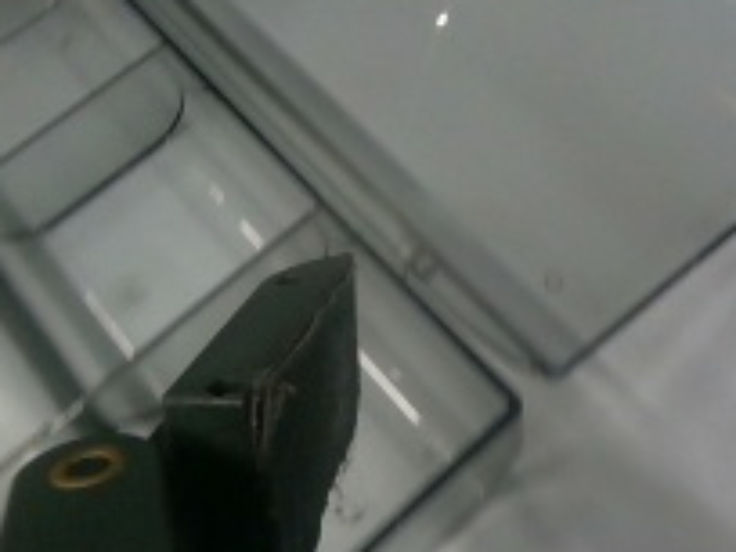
Please report the distance between the lens and the spot at pixel (690, 279). Report lengths in inches.
6.5 in
how far away is the spot at pixel (625, 402) from the camera in this shot
Report lengths in inches.
6.2 in
How far does the camera sit from the spot at pixel (597, 236) in inches?
6.8 in
At what distance from the camera does the spot at pixel (221, 229) appear in inches?
7.6 in
